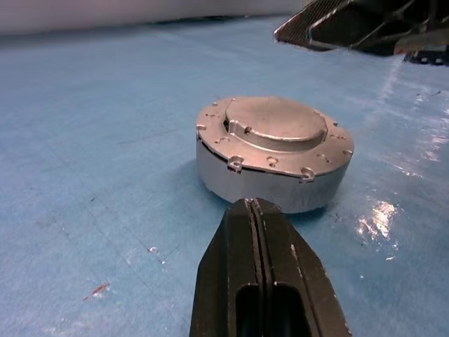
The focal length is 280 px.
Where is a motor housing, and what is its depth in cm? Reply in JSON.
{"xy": [273, 183], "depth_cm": 14.0}
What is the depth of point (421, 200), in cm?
18.0
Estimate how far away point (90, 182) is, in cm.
17.2
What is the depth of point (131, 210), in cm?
15.6
